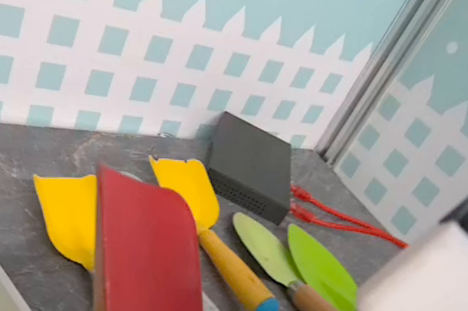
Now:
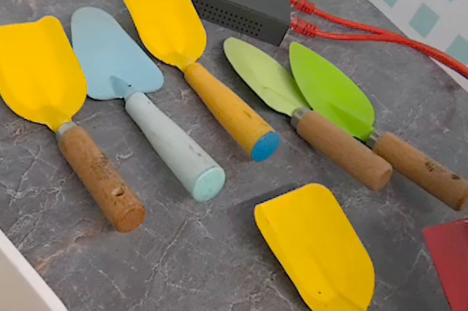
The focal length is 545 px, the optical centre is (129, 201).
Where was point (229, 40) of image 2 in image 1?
[238, 214]
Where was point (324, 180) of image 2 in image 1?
out of view
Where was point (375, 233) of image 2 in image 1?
out of view
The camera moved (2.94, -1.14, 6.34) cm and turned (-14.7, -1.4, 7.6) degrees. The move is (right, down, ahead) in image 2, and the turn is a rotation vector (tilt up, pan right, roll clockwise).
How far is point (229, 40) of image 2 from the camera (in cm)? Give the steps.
In image 1: (238, 214)
Lens distortion: small, but non-square pixels can throw off triangulation
Estimated depth ~ 50.5 cm
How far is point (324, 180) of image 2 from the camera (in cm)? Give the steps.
In image 1: out of view, so can't triangulate
Estimated depth ~ 42.9 cm
